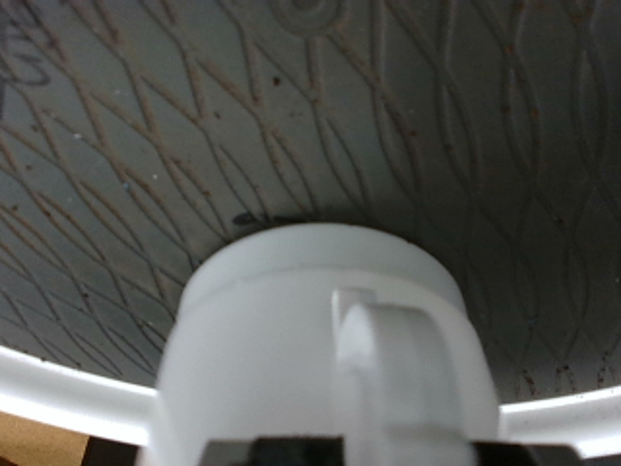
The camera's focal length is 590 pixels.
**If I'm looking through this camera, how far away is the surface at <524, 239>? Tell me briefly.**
Roughly 11.4 cm.

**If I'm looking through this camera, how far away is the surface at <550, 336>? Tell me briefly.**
Roughly 13.7 cm.

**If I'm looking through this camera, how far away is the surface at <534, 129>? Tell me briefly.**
Roughly 9.5 cm.

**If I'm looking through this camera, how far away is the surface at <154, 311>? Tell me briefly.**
Roughly 14.4 cm.

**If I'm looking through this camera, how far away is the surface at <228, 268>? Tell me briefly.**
Roughly 12.0 cm.

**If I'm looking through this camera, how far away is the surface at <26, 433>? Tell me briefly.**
Roughly 69.9 cm.

